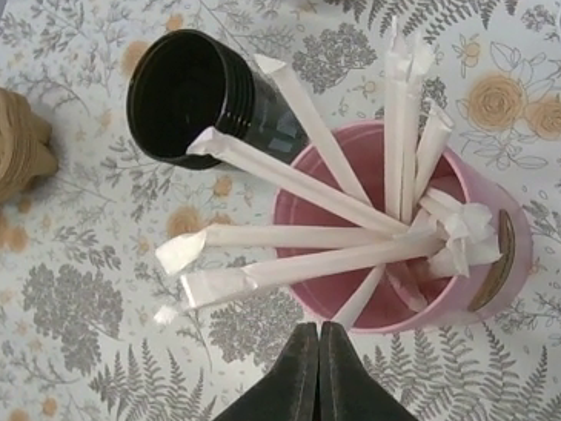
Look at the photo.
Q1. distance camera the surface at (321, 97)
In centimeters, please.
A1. 49.4

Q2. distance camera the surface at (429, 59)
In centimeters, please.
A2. 22.7

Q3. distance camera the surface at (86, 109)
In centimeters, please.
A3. 64.8

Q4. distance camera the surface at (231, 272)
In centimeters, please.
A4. 27.1

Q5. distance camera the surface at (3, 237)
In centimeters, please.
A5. 69.9

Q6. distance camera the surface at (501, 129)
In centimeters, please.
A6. 41.1

